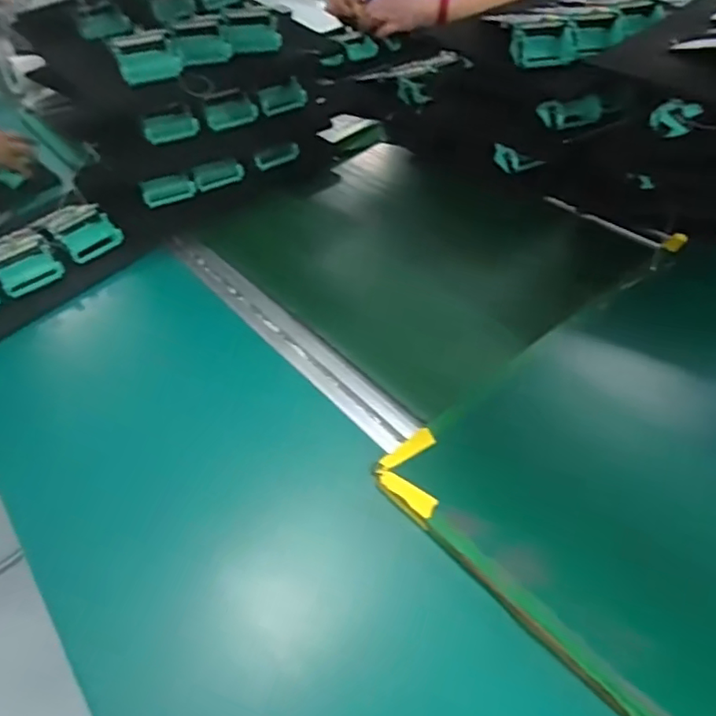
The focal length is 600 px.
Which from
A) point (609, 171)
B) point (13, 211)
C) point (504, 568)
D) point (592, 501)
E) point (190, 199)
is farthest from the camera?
point (13, 211)

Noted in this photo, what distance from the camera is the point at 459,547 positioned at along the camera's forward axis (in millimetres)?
471

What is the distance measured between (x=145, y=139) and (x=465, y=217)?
1.587 ft

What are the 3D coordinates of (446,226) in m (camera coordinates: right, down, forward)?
(0.143, -0.212, 0.975)

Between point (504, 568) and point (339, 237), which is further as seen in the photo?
point (339, 237)

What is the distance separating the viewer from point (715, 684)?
57.5 centimetres

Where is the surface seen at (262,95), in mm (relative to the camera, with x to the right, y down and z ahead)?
(-139, -382, 878)

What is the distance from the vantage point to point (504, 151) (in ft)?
2.912

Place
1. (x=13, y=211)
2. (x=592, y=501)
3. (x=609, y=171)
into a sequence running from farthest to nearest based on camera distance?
(x=13, y=211)
(x=609, y=171)
(x=592, y=501)

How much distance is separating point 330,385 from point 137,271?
1.185 ft

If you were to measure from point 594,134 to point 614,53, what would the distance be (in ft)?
0.312

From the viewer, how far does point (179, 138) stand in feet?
2.750

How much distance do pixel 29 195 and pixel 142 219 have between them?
0.334 m

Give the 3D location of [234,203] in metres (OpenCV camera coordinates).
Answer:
(-0.185, -0.232, 0.905)

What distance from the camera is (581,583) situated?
66.0cm

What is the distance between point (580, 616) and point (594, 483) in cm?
14.2

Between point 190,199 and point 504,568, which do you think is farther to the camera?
point 190,199

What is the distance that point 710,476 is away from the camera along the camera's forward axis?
0.648 m

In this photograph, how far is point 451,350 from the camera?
2.389 feet

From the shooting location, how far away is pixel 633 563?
656 millimetres

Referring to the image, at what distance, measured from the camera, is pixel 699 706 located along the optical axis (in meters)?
0.570

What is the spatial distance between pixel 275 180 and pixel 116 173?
229 millimetres

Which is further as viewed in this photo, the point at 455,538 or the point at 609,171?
the point at 609,171
